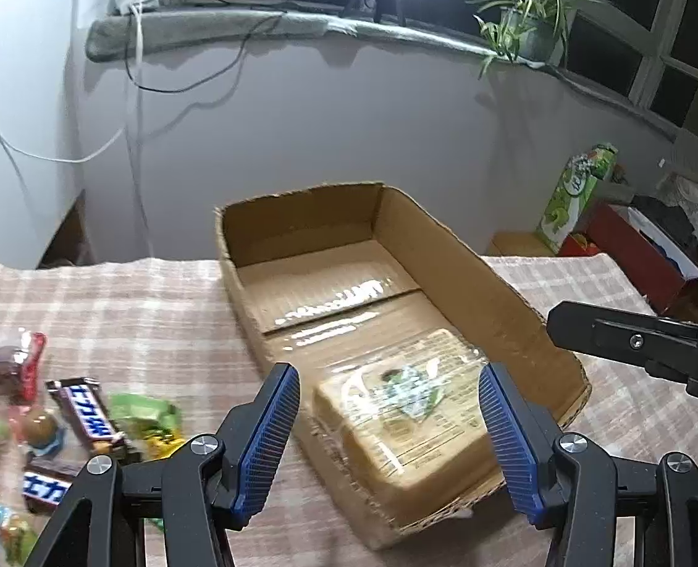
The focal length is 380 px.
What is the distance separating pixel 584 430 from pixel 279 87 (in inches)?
26.06

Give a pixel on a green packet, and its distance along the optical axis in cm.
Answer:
(146, 414), 19.9 cm

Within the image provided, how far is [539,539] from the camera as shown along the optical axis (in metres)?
0.175

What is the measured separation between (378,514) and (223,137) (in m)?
0.663

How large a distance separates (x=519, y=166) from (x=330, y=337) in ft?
2.461

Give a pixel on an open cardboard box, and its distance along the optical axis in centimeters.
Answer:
(510, 306), 26.3 centimeters

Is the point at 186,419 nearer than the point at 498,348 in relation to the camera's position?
Yes

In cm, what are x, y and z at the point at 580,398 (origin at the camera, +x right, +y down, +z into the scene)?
(14.2, 7.3, 19.6)

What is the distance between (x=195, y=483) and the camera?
0.067 metres

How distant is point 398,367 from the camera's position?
22.7cm

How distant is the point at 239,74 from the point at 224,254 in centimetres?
48.1

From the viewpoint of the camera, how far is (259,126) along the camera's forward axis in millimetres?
640

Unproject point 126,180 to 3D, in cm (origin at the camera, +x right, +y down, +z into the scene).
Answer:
(-44.4, -19.5, 63.7)

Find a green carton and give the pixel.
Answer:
[578, 189]

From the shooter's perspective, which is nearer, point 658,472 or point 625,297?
point 658,472

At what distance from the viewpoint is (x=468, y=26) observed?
1.215 m

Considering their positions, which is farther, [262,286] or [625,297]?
[625,297]

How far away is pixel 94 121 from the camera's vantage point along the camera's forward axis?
1.781ft

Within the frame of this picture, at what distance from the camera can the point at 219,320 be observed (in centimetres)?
28.3

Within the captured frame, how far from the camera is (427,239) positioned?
326mm
